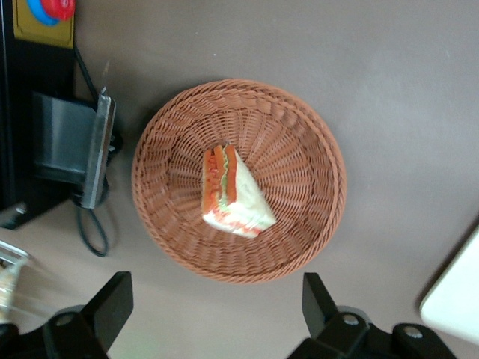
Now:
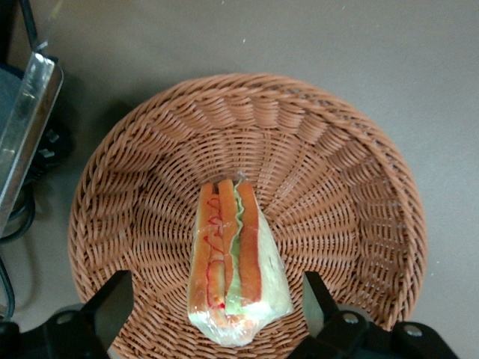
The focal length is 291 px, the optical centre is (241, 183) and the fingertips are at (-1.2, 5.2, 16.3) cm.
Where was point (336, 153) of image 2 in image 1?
[284, 118]
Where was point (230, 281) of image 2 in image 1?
[221, 197]
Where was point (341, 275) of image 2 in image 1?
[304, 195]
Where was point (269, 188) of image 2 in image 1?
[246, 146]
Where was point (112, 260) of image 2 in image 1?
[160, 207]
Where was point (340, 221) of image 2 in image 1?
[296, 160]
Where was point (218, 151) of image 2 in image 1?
[211, 128]
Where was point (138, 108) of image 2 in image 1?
[158, 112]
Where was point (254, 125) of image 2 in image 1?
[230, 108]
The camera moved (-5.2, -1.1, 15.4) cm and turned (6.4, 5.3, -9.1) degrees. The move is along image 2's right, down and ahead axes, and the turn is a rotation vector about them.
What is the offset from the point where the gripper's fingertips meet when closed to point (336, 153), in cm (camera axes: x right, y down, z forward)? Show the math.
In image 1: (284, 118)
Lens distortion: small
Corrected for the turn = (284, 118) rotated by (-6.4, -5.3, 9.1) degrees = (263, 157)
Parallax in x = 263 - 336 = -73 px
Pixels from centre = 263 - 241 = 22 px
Depth = (focal length * move right - pixels from centre * move ahead) / parallax = (291 * (-5.2) - 22 * 15.4) / (-73) = (-1513.2 - 338.8) / (-73) = -1852 / (-73) = 25.4 cm
Right of the camera = (x - centre x) * depth / focal length = (336 - 241) * 25.4 / 291 = 8.3 cm
Down from the camera = (y - centre y) * depth / focal length = (153 - 183) * 25.4 / 291 = -2.6 cm
From the fingertips = (right, down, depth) - fingertips = (8.3, -2.6, 25.4) - (-1.2, 5.2, 16.3) = (9.5, -7.8, 9.1) cm
Is that point where the fingertips would close? no
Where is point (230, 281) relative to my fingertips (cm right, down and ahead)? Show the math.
In image 1: (221, 197)
Lens distortion: small
Corrected for the turn = (221, 197) rotated by (-6.4, -5.3, 9.1) degrees = (189, 225)
Parallax in y = 225 - 281 = -56 px
Pixels from centre = 225 - 183 = 42 px
Depth = (focal length * move down - pixels from centre * move ahead) / parallax = (291 * (-1.1) - 42 * 15.4) / (-56) = (-320.1 - 646.8) / (-56) = -966.9 / (-56) = 17.3 cm
Right of the camera = (x - centre x) * depth / focal length = (230 - 241) * 17.3 / 291 = -0.7 cm
Down from the camera = (y - centre y) * depth / focal length = (281 - 183) * 17.3 / 291 = 5.8 cm
From the fingertips = (right, down, depth) - fingertips = (-0.7, 5.8, 17.3) - (-1.2, 5.2, 16.3) = (0.5, 0.6, 1.0) cm
Is that point where the fingertips would close? maybe
